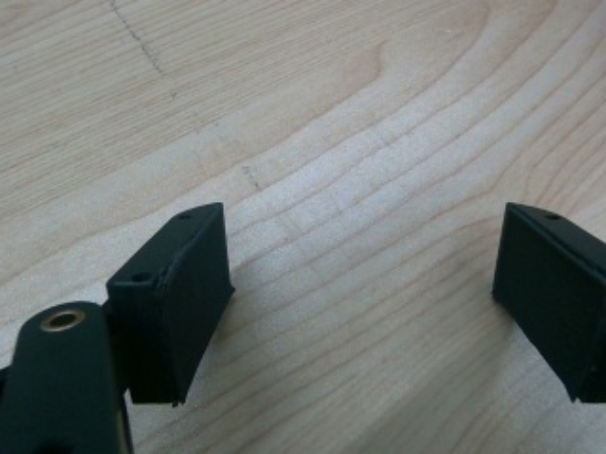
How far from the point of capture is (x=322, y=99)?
133 mm

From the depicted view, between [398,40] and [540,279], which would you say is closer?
[540,279]

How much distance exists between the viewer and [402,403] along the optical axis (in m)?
0.091

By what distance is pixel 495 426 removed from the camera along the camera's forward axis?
87 millimetres

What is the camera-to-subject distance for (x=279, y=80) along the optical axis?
138mm

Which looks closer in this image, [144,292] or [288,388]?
[144,292]

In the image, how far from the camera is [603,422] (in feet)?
0.280

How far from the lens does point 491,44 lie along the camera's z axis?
14.2 centimetres

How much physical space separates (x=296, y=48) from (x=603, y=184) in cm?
10.7

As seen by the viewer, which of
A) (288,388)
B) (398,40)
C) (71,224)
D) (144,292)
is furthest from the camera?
(398,40)

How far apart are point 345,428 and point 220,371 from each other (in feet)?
0.102

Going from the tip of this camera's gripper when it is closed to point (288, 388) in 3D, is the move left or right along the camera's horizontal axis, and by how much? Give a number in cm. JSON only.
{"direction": "left", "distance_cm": 2.1}

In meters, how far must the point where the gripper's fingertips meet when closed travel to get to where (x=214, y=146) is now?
0.056

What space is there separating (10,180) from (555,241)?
14.2 cm

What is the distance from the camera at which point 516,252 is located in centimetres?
8.1

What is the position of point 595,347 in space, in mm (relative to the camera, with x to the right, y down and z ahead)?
(46, 19, 61)

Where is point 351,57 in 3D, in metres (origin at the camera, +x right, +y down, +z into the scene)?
(0.017, -0.059, 0.142)

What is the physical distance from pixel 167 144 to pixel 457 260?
91 mm

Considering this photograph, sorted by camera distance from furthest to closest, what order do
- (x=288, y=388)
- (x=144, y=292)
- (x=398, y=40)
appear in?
(x=398, y=40) → (x=288, y=388) → (x=144, y=292)

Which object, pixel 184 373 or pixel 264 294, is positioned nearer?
pixel 184 373

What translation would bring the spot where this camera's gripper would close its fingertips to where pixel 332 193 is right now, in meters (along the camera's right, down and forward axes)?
(-0.009, -0.017, 0.004)

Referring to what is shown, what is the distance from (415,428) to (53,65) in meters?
0.159

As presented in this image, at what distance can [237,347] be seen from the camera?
9.9 cm

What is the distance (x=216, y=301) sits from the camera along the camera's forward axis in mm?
90

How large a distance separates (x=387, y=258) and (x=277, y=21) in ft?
0.329

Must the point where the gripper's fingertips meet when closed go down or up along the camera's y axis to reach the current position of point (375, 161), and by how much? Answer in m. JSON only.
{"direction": "up", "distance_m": 0.027}

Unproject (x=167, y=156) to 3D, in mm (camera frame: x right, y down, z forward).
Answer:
(-40, -21, 126)
